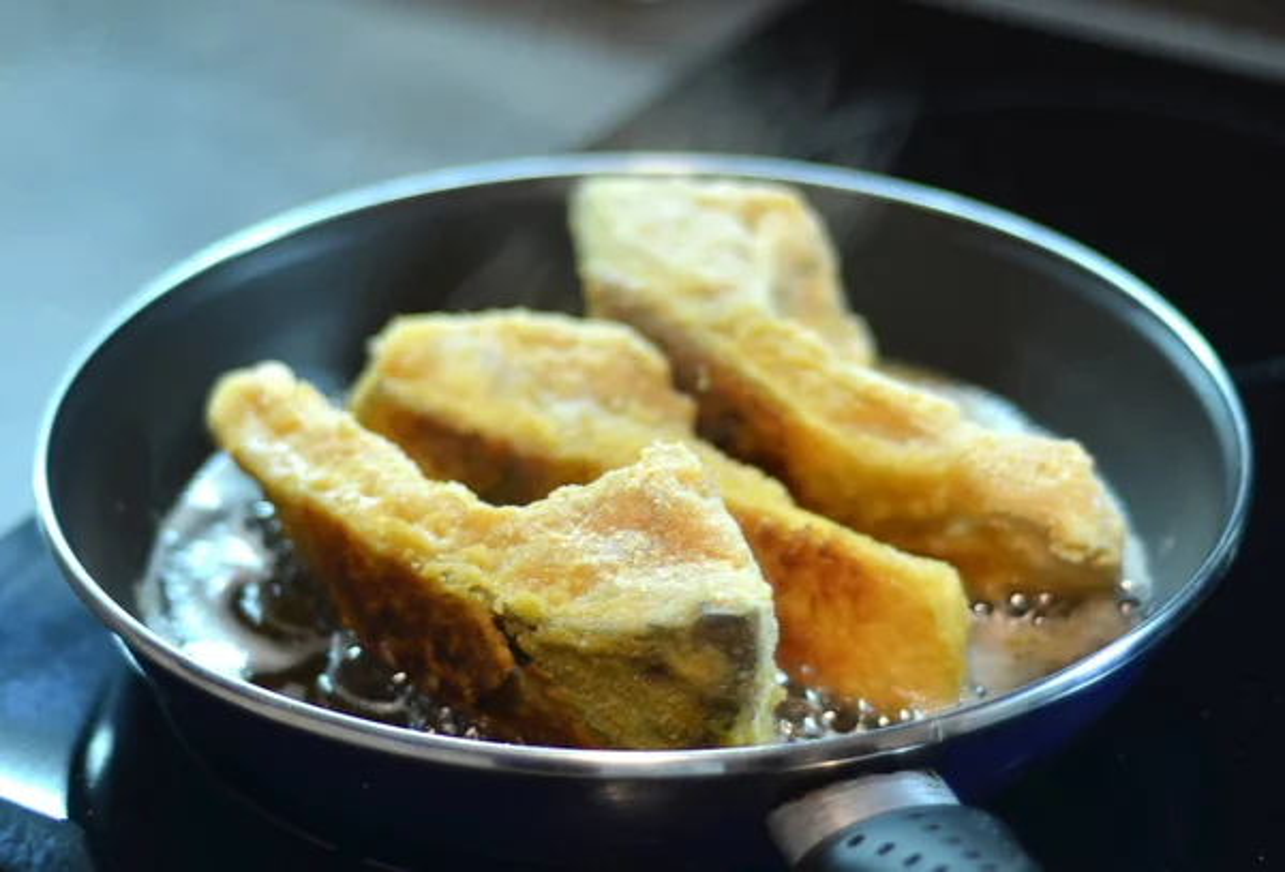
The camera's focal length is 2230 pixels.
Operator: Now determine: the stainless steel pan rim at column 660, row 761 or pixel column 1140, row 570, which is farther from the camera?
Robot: pixel column 1140, row 570
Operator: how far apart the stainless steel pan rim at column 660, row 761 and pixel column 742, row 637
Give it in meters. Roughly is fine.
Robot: 0.03 meters
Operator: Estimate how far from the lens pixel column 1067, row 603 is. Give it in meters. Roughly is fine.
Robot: 0.47 meters
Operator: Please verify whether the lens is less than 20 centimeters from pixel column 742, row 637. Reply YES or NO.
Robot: NO
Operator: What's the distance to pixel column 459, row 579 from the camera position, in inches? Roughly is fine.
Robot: 17 inches
